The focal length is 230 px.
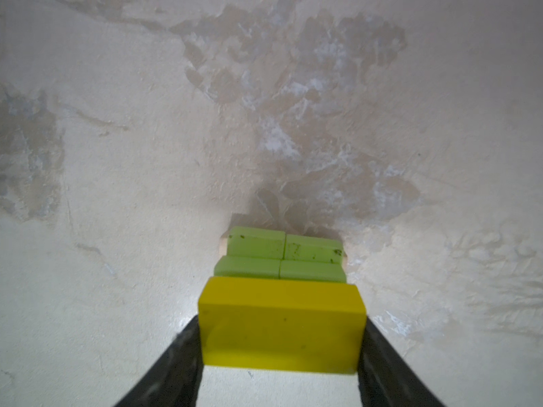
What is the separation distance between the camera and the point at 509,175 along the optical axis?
130 mm

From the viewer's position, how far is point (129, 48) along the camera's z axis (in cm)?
14.0

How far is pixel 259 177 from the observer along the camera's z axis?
144 millimetres

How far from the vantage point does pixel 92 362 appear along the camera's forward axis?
0.173 metres

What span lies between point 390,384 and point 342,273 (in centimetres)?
4.5

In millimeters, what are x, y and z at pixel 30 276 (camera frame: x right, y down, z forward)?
(-169, 48, 168)

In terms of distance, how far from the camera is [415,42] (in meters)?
0.126

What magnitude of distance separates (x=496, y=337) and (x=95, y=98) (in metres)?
0.292

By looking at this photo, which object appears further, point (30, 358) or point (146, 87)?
point (30, 358)

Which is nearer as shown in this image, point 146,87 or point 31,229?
point 146,87

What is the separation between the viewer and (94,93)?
0.146m

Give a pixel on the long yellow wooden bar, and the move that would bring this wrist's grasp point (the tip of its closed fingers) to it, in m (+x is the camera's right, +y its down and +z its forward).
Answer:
[282, 324], offset (0.002, -0.008, -0.011)

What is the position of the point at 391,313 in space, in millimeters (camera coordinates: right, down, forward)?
(79, 67, 148)

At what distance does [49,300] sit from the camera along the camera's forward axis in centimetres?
16.9

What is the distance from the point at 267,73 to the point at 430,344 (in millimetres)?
192

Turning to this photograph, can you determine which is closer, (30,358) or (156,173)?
(156,173)

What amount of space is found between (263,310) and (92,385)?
0.596 feet

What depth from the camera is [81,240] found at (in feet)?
0.526
